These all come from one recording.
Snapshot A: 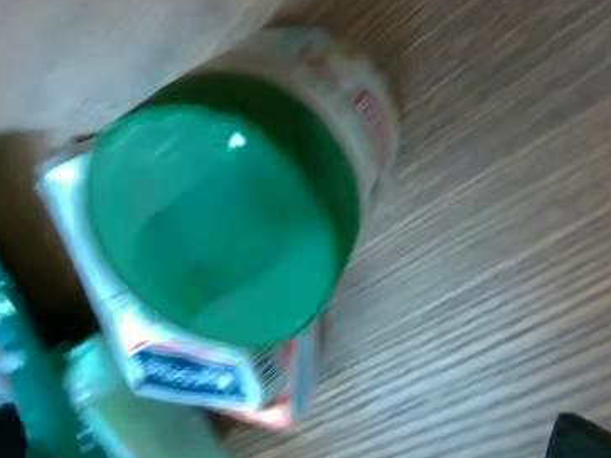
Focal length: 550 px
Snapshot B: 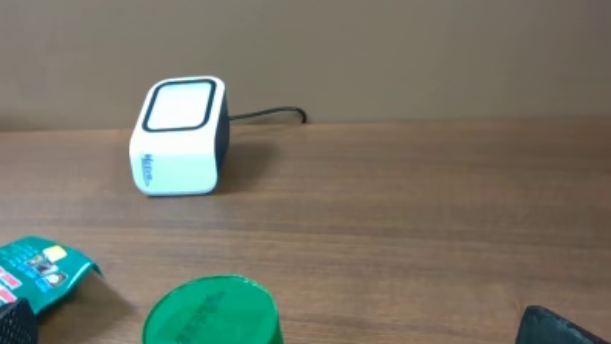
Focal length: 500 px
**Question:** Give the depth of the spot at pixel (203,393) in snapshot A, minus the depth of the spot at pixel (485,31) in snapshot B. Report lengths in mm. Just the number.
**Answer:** -340

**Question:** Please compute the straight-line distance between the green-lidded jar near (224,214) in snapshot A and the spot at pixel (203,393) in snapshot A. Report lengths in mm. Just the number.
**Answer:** 117

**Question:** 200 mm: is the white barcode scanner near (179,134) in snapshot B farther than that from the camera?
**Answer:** yes

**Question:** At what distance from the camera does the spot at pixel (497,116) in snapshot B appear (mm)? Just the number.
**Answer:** 606

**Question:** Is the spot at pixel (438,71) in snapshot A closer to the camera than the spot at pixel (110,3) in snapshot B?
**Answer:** yes

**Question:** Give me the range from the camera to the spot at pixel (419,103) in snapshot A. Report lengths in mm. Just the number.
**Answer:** 182

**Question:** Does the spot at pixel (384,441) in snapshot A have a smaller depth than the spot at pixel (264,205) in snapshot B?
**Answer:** yes

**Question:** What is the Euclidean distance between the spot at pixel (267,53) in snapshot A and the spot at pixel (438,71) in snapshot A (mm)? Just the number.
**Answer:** 60

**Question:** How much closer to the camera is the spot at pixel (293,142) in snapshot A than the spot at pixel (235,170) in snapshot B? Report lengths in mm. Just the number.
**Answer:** 432

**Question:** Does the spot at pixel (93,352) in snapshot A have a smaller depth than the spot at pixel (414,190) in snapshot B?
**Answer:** yes

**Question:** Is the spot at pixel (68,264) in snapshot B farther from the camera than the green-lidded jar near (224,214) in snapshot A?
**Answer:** yes

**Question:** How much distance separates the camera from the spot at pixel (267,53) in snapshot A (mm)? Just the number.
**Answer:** 147

